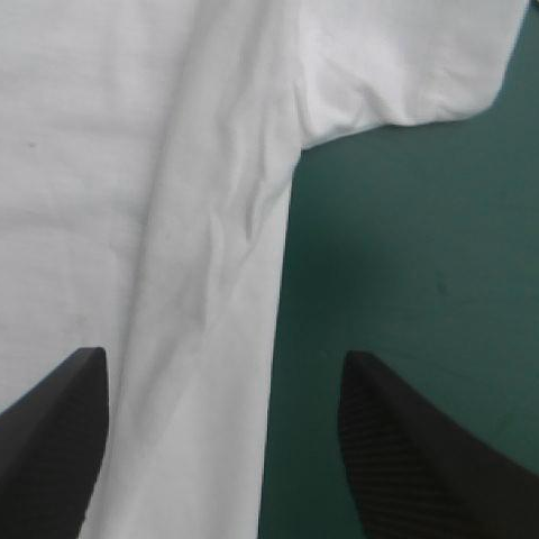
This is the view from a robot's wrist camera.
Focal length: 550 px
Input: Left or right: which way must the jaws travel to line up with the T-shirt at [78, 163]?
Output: left
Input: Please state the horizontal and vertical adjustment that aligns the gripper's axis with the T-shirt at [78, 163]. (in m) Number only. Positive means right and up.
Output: (-0.053, 0.029)
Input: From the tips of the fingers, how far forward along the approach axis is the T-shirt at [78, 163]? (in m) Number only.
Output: 0.098
